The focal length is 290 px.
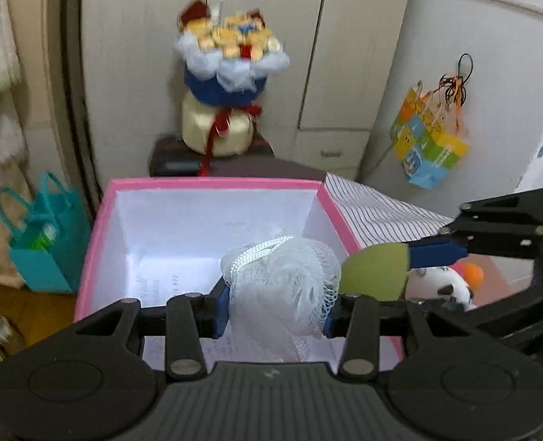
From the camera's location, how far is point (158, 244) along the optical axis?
0.296m

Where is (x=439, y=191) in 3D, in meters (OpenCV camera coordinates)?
(0.532, -0.090, 0.821)

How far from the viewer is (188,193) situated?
0.863 feet

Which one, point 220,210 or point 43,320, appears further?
point 43,320

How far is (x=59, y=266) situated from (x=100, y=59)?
1.907 feet

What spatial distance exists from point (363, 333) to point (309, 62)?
94.6 centimetres

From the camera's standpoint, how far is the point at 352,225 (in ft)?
1.349

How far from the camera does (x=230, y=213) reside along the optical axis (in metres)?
0.289

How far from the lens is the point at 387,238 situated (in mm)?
410

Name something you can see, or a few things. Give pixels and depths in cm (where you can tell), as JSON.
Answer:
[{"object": "box floor", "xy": [172, 277], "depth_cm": 29.8}, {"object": "orange ball", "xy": [472, 273], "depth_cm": 33.5}, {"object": "white mesh bath puff", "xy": [281, 285]}, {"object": "white plush toy", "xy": [440, 283], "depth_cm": 27.1}, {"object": "open pink box", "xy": [204, 185], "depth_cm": 26.3}, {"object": "flower bouquet", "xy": [227, 76], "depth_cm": 53.7}]

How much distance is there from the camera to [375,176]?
1.177 meters

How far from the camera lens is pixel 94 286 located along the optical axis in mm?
173

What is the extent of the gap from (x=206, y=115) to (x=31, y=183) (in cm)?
81.2

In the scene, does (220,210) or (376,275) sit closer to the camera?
(376,275)

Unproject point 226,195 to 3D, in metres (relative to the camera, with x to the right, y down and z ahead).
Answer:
(-0.042, -0.024, 0.274)

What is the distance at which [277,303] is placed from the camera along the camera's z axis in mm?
109

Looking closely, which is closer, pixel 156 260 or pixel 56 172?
pixel 156 260

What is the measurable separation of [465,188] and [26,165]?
4.894 ft
